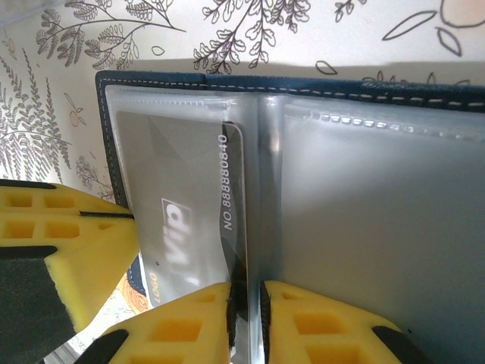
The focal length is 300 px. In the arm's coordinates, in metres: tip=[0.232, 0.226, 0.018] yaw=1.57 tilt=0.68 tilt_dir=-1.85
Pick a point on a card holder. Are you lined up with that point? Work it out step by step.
Card holder: pixel (339, 189)
Where the gripper would land if lowered vertically: (248, 294)
Error right in the picture ≈ 0.026 m
Error up in the picture ≈ 0.039 m
Picture right, in the arm's axes = (cos(yaw), sin(yaw)) = (cos(1.57), sin(1.57)) = (0.001, 1.000)
Picture up, in the arm's axes = (-sin(yaw), cos(yaw)) = (-1.000, 0.001)
Move = error right × picture right + error up × picture up = 0.026 × (0.001, 1.000) + 0.039 × (-1.000, 0.001) = (-0.039, 0.026) m
Target = tip + move = (0.232, 0.226) + (-0.039, 0.026) = (0.193, 0.252) m
Length of the move = √((-0.039)² + 0.026²) = 0.047 m
Lined up (within 0.02 m)? 0.047 ≥ 0.02, so no
